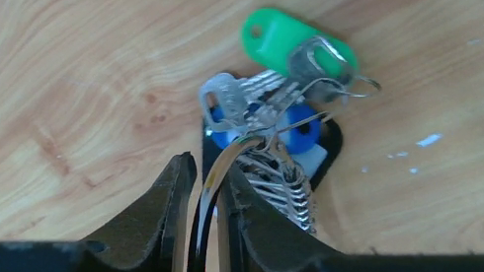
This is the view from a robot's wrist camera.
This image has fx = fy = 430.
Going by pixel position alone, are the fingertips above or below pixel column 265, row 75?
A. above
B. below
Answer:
B.
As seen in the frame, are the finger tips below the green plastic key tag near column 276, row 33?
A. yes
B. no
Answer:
A.
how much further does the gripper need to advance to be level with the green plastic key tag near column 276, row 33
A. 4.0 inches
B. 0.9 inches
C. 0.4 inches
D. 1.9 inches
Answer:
D.
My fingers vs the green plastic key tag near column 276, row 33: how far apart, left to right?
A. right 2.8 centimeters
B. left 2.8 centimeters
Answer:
A.
